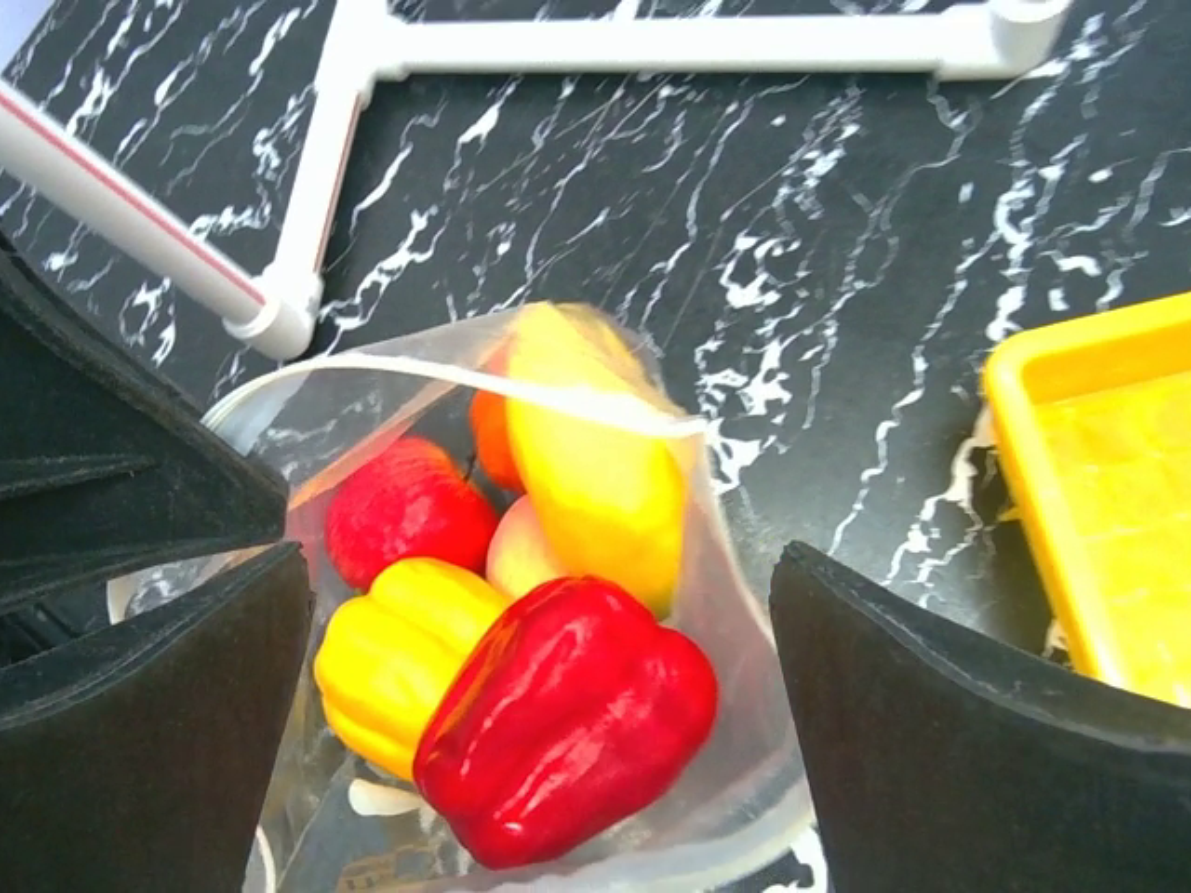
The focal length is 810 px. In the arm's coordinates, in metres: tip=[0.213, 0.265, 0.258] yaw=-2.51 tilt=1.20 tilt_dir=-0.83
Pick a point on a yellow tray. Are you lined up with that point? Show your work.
Yellow tray: at (1164, 399)
Going straight down, the gripper lands at: (604, 612)
Offset right in the picture: about 0.223 m
Offset up in the picture: about 0.098 m
Picture right, in the arm's axes = (cos(yaw), sin(yaw)) = (cos(-2.51), sin(-2.51)) = (-0.807, -0.590)
Picture up, in the arm's axes = (-sin(yaw), cos(yaw)) = (0.590, -0.807)
Move = offset right * picture right + offset up * picture up = 0.223 * (-0.807, -0.590) + 0.098 * (0.590, -0.807) = (-0.122, -0.211) m
Goal = tip + move = (0.213, 0.265) + (-0.122, -0.211) = (0.091, 0.054) m
Distance to move = sqrt((-0.122)^2 + (-0.211)^2) = 0.244 m
Lined up (within 0.02 m)? 0.244 >= 0.02, so no
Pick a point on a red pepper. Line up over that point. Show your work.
Red pepper: at (566, 733)
Going straight down, the gripper lands at: (604, 612)
Offset right in the picture: about -0.012 m
Offset up in the picture: about -0.035 m
Picture right, in the arm's axes = (cos(yaw), sin(yaw)) = (cos(-2.51), sin(-2.51)) = (-0.807, -0.590)
Picture up, in the arm's axes = (-sin(yaw), cos(yaw)) = (0.590, -0.807)
Move = offset right * picture right + offset up * picture up = -0.012 * (-0.807, -0.590) + (-0.035) * (0.590, -0.807) = (-0.011, 0.035) m
Goal = tip + move = (0.213, 0.265) + (-0.011, 0.035) = (0.202, 0.300) m
Distance to move = sqrt((-0.011)^2 + 0.035^2) = 0.037 m
Lined up before the move (within 0.02 m)? 0.037 >= 0.02, so no
